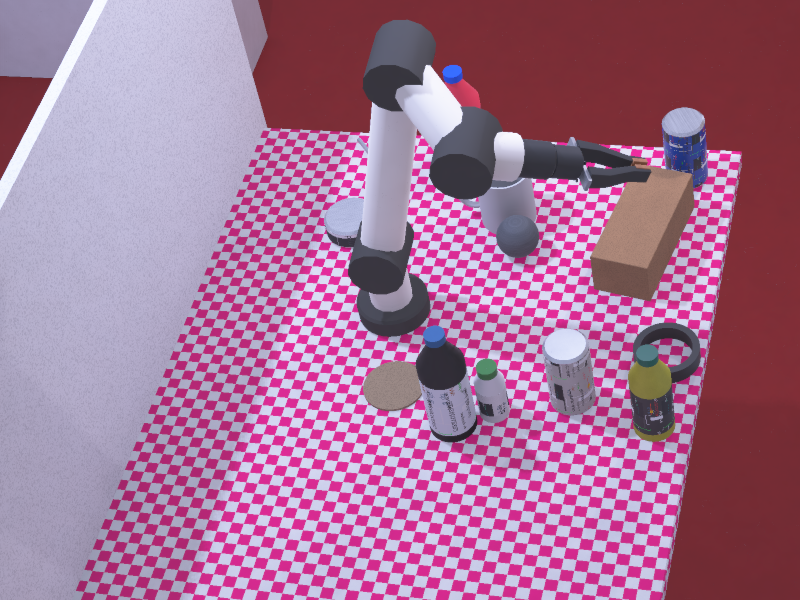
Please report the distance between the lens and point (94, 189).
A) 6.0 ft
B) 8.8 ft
B

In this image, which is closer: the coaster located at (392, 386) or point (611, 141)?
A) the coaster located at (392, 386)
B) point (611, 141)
A

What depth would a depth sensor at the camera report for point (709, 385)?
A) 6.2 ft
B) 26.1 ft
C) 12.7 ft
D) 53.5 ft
C

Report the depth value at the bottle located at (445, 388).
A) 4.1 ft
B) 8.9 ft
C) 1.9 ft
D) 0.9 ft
B

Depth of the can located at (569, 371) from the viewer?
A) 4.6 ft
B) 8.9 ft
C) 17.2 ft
B

